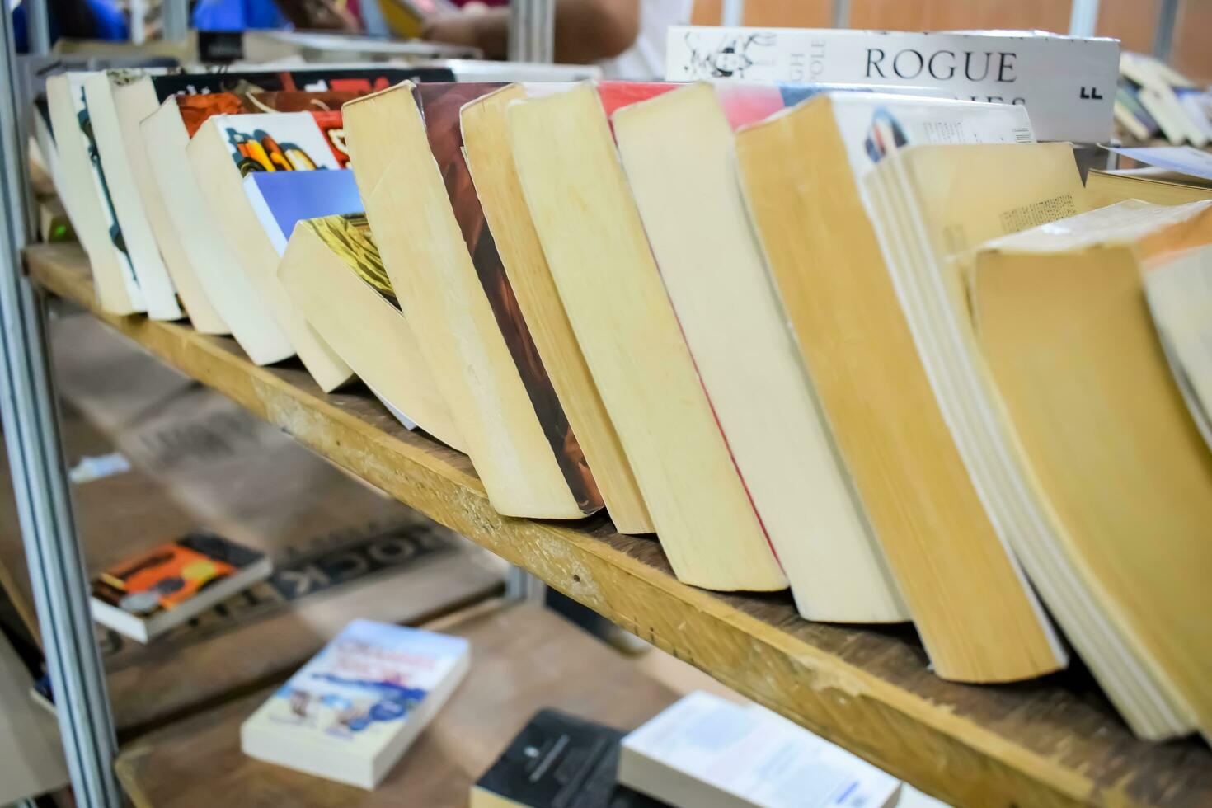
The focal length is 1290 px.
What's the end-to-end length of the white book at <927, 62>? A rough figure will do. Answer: 207 mm
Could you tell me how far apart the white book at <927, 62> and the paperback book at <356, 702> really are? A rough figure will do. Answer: 619 mm
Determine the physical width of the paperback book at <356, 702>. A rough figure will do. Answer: 103 mm
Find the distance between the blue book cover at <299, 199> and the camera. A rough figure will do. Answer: 617 mm
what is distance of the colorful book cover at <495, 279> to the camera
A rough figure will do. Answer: 503 mm
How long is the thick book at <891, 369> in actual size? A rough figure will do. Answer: 193 mm
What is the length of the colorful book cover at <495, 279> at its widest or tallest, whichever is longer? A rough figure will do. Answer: 177 mm
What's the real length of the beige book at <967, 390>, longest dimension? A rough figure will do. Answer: 192 mm
